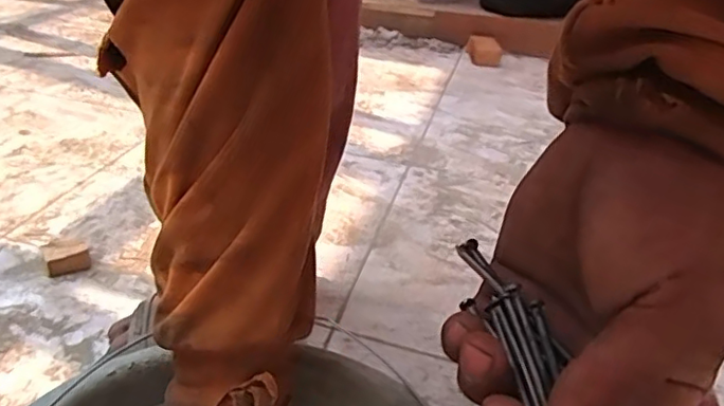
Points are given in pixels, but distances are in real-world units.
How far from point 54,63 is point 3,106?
26.1cm

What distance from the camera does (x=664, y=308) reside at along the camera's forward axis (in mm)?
186

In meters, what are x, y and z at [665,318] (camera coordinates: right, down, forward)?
(0.085, 0.033, 0.186)

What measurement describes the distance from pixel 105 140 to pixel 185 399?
76.4cm

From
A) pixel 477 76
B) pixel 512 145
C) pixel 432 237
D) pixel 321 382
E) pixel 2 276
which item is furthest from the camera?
pixel 477 76

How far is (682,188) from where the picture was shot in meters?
0.19

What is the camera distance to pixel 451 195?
2.911 feet

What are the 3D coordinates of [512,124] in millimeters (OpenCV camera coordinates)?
(268, -142, 1154)

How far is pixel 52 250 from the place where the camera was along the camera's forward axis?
0.62m

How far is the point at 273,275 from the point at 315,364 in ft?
0.30

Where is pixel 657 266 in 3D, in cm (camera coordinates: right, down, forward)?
(8.3, 1.8, 18.5)

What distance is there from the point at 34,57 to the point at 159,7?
122.2cm

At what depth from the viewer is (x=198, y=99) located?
24.6 cm

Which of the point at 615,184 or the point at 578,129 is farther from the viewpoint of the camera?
the point at 578,129

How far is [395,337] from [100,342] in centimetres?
28.1

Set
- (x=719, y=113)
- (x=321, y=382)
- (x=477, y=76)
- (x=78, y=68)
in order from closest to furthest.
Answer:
(x=719, y=113)
(x=321, y=382)
(x=78, y=68)
(x=477, y=76)

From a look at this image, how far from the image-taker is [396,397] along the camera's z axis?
32.0 cm

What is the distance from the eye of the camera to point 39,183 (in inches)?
31.30

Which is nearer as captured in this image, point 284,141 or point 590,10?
point 590,10

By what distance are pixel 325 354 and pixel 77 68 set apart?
1.13 metres

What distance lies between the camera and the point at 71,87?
1141mm

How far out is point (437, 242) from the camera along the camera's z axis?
0.77 metres

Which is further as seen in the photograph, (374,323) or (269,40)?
(374,323)
